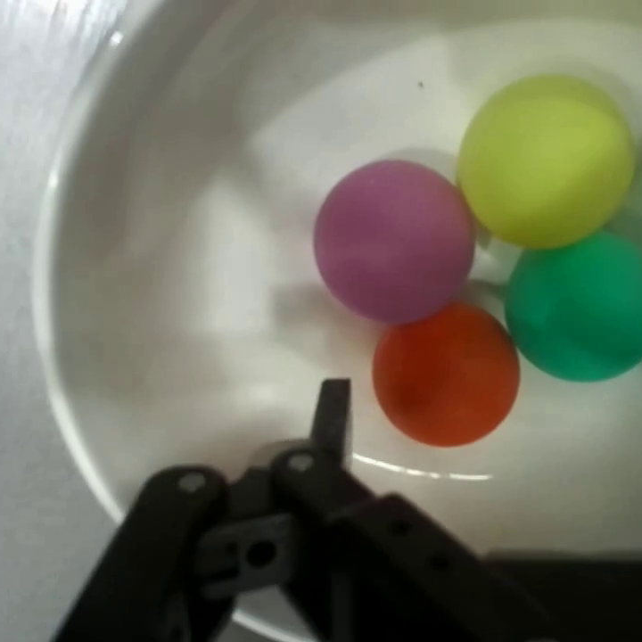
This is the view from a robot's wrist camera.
Can you tell me whether the purple ball at (396, 221) or the white bowl is closer to the camera?
1: the white bowl
2: the purple ball
1
Tell me if the yellow ball at (547, 161) would slide into a 8 cm opening without touching the sides.
1: Yes
2: No
1
How wide is the purple ball at (396, 221) from the gripper's point of view?
1: 4.2 cm
2: 1.1 cm
3: 2.1 cm
4: 0.6 cm
1
What is the distance between the yellow ball at (547, 161) and the green ball at (586, 304), measured point to point?
1: 5.5 cm
2: 3.7 cm
2
What's the distance to the green ball at (586, 304) from the camera position?
1: 9.3 cm
2: 5.3 cm
3: 16.4 cm
4: 28.9 cm
3
